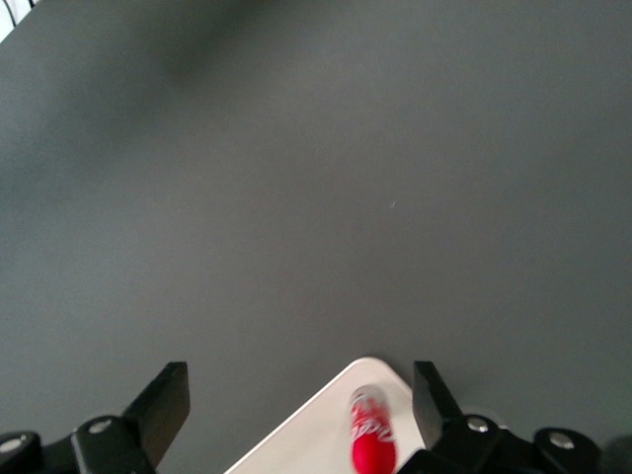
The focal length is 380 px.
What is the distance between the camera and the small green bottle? I don't see a small green bottle.
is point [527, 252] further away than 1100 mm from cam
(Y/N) N
